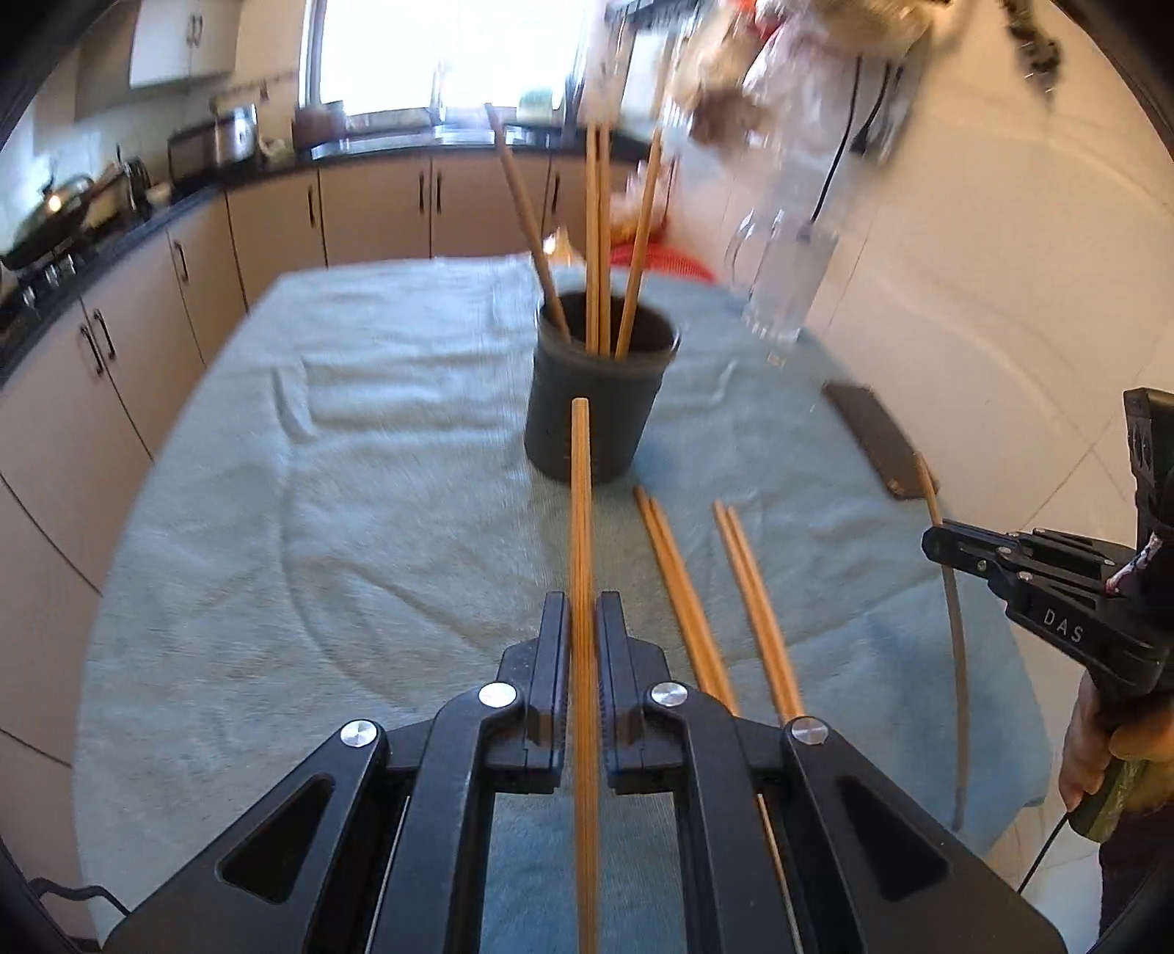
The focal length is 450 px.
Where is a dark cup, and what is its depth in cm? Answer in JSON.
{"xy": [621, 389], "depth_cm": 23.3}
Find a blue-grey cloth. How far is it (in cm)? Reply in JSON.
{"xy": [344, 531], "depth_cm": 23.6}
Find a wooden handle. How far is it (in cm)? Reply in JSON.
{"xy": [523, 207], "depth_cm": 19.8}
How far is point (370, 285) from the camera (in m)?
0.439
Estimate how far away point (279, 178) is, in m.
0.918
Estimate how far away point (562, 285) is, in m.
0.491
